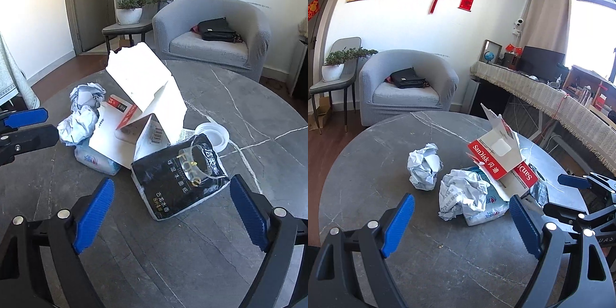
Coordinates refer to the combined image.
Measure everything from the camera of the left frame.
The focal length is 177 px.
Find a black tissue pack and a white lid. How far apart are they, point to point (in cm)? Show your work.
Black tissue pack: at (180, 177), depth ≈ 13.5 cm
White lid: at (215, 135), depth ≈ 20.1 cm
Offset in the image plane ≈ 5.3 cm
Depth offset = 20.1 − 13.5 = 6.6 cm
Straight-line distance = √(offset in the image plane² + depth offset²) = √(5.3² + 6.6²) = 8.5 cm
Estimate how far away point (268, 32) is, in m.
0.724
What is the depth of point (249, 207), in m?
0.079
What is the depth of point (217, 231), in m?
0.127
